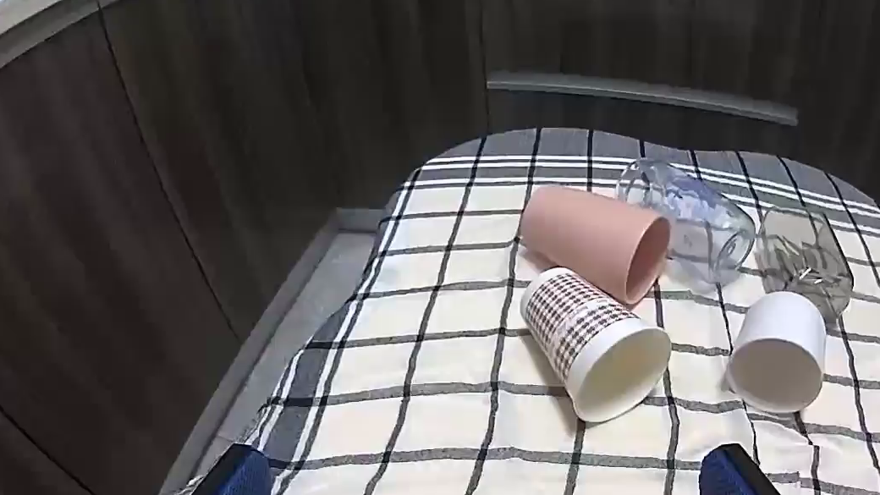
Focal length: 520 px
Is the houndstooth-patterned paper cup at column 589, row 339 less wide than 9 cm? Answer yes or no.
yes

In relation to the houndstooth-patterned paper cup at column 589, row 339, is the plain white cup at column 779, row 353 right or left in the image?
right

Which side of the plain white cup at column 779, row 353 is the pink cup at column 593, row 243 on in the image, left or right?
left

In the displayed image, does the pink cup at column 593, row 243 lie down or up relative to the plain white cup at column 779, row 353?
up

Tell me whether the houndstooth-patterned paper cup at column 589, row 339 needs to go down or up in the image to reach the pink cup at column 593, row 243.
up

